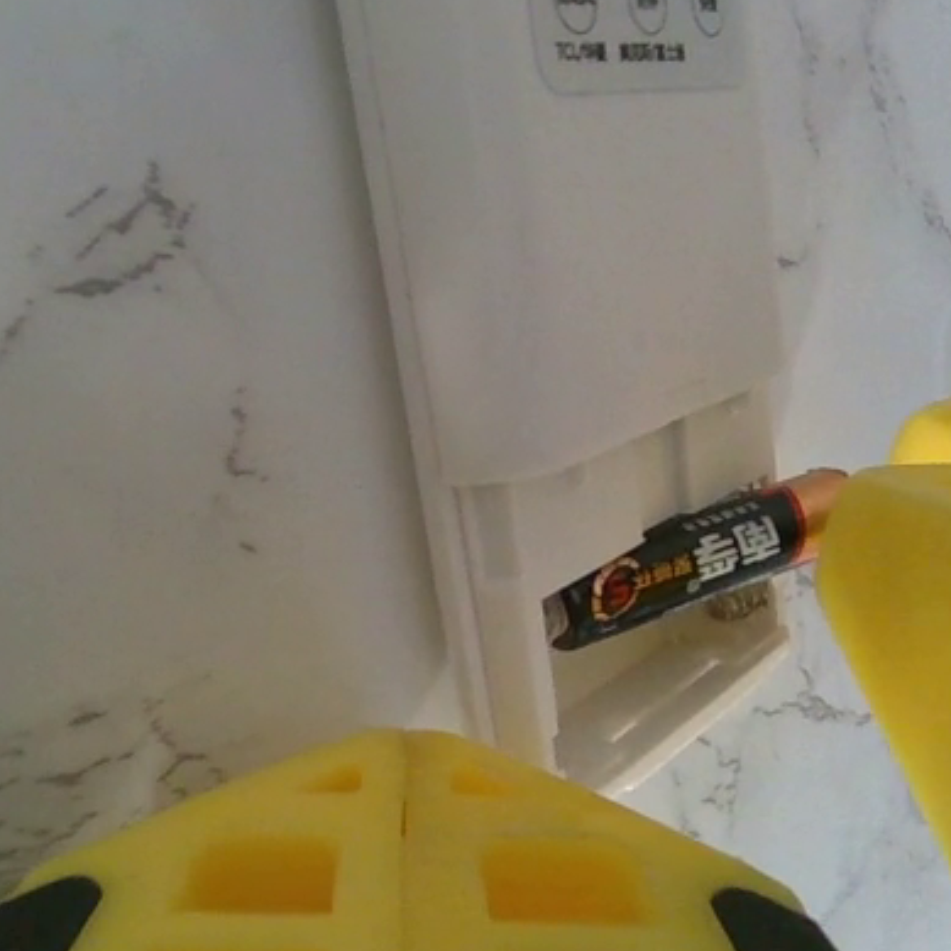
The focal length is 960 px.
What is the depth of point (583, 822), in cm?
7.2
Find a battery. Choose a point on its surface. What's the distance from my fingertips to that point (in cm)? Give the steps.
Where the fingertips would meet: pixel (407, 783), depth ~ 9.5 cm
Battery: pixel (707, 551), depth ~ 10.5 cm
Ahead = object depth - fingertip depth = 10.5 - 9.5 = 1.0 cm
Right of the fingertips ~ 3.3 cm
Down from the fingertips ~ -2.2 cm
Distance = sqrt(ahead**2 + right**2 + down**2) = sqrt(1.0**2 + 3.3**2 + (-2.2)**2) = 4.1 cm
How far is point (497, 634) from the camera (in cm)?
9.3
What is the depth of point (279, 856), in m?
0.070
